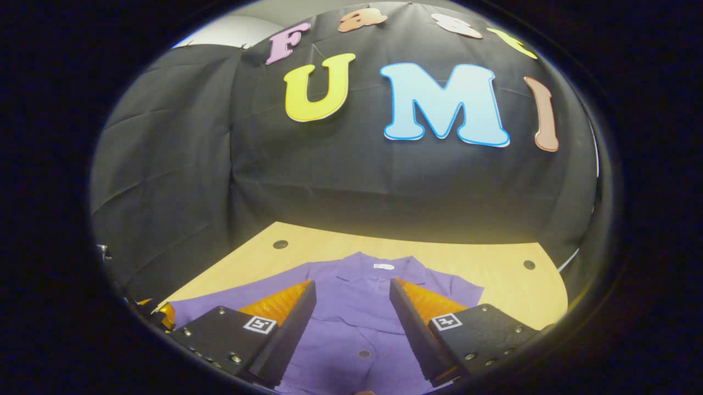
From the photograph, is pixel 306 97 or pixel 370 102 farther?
pixel 306 97

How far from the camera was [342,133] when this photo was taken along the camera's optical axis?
1.669 feet

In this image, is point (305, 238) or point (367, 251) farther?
point (305, 238)

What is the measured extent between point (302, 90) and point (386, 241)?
668 millimetres

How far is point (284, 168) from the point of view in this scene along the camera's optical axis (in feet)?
2.049

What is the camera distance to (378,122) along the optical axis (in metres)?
0.459

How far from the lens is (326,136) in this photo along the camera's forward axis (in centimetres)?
53.0

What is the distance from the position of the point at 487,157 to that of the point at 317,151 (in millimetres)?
527

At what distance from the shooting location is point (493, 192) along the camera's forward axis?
0.394 meters

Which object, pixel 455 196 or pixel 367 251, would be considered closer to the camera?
pixel 455 196

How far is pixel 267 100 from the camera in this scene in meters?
0.559

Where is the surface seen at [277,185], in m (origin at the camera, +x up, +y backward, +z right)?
(0.076, -0.661, -0.301)

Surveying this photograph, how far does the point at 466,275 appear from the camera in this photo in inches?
13.82

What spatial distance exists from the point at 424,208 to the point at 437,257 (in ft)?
0.552

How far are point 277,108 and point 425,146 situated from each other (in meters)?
0.568

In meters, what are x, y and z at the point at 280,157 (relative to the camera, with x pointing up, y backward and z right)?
(0.196, -0.616, -0.274)

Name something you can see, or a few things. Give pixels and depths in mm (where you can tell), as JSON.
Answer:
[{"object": "wooden bench", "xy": [494, 274]}, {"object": "black booth wall", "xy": [357, 186], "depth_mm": 545}, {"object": "purple garment", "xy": [357, 306], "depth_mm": 284}]

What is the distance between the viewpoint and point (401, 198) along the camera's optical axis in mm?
506
